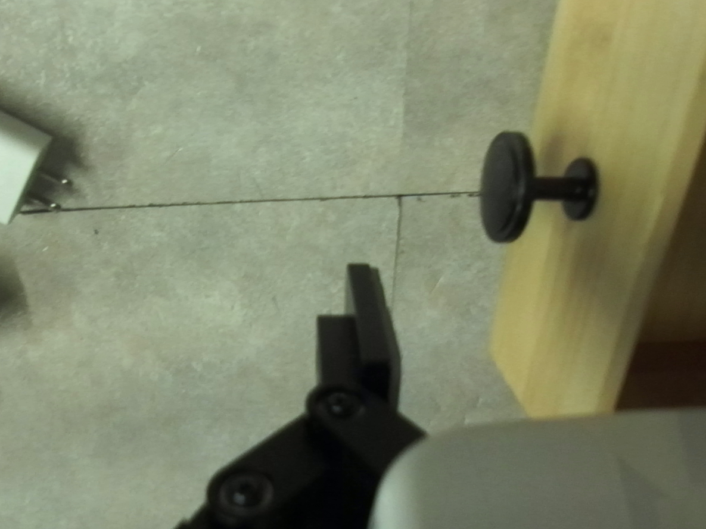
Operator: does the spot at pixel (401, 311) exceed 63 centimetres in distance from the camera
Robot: No
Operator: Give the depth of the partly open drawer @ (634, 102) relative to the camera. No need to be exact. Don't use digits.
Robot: Sixteen centimetres
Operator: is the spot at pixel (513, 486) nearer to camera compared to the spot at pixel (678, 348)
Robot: Yes
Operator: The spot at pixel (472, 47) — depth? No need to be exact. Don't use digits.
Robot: Twenty-eight centimetres
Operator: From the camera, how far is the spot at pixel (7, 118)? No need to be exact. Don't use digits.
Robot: Twenty-five centimetres
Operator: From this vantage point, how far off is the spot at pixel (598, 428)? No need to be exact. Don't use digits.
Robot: Eight centimetres
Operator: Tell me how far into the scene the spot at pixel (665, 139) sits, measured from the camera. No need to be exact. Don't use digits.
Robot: Fifteen centimetres
